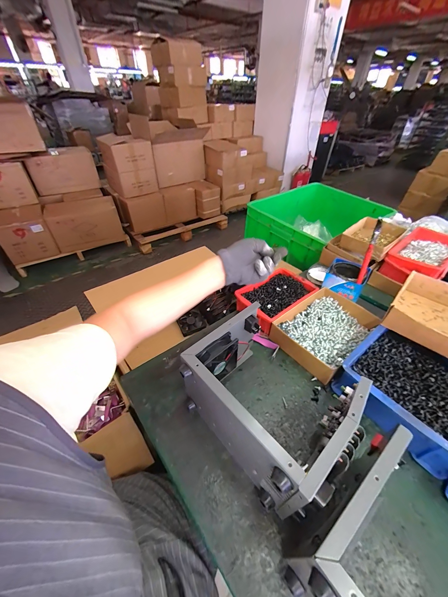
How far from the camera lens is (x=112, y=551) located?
0.222 metres

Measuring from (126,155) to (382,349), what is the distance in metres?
2.256

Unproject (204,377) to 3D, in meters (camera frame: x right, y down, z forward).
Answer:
(-0.027, 0.112, 0.337)

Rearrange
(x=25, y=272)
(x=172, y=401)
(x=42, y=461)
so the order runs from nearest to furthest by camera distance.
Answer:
(x=42, y=461), (x=172, y=401), (x=25, y=272)

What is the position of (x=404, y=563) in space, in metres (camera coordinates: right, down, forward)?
(0.232, 0.341, 0.304)

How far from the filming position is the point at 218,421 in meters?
0.395

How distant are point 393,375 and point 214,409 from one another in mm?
339

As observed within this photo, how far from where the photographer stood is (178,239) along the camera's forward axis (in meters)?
2.385

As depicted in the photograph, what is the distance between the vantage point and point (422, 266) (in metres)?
0.637

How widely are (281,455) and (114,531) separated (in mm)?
186

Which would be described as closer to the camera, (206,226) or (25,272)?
(25,272)

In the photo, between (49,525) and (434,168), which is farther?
(434,168)

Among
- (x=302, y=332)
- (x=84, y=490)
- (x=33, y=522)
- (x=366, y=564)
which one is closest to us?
(x=33, y=522)

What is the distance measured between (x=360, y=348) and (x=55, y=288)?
2.064 meters

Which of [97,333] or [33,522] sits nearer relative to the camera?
[33,522]

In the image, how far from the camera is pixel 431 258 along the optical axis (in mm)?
672

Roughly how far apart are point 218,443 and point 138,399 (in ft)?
0.567

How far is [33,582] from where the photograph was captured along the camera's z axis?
0.161 meters

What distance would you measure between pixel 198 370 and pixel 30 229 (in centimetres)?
212.7

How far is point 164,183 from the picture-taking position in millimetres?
2292

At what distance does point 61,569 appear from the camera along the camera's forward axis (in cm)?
17.9

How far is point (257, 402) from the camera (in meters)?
0.456

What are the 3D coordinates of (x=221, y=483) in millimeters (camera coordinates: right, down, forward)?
(-4, 285, 363)
